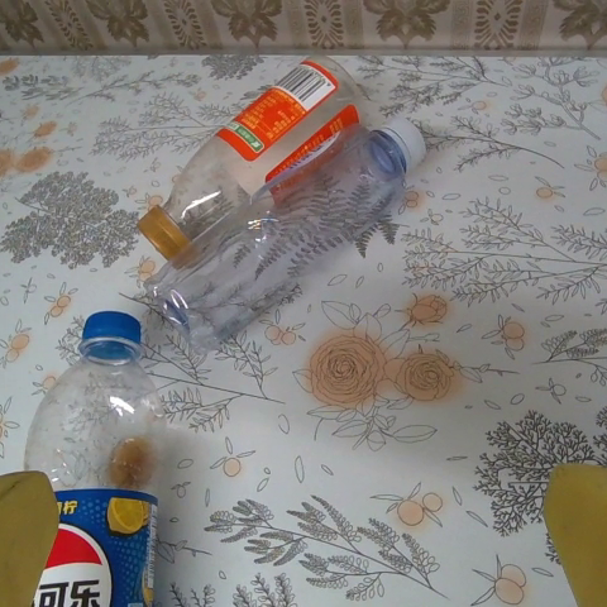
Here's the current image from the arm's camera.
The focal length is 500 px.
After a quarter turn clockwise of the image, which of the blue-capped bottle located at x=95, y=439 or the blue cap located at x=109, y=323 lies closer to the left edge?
The blue-capped bottle

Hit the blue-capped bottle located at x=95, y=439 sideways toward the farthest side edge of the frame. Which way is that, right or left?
Right

